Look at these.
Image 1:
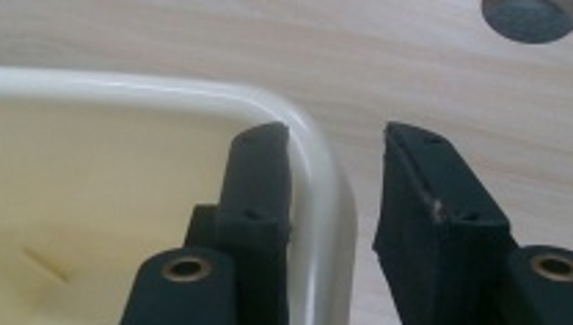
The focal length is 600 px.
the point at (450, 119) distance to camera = 28.8 centimeters
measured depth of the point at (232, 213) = 7.8 centimeters
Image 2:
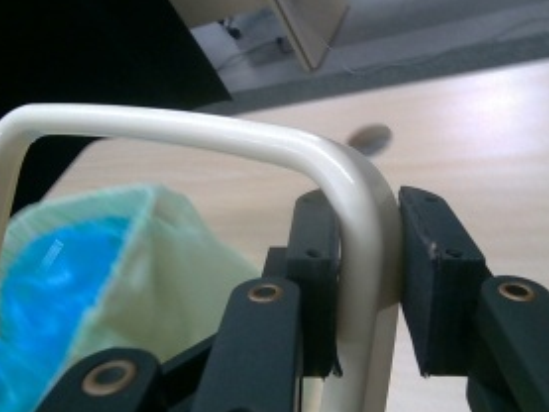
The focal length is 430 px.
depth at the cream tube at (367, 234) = 8.4 centimeters
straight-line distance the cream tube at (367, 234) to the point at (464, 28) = 179.2 centimeters
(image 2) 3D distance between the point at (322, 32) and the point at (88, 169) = 151.6 centimeters
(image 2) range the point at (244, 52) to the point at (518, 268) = 233.3 centimeters
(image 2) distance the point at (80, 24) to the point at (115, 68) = 18.5 centimeters
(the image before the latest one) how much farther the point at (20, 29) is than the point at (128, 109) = 21.6 centimeters
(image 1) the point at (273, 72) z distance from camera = 31.7 centimeters
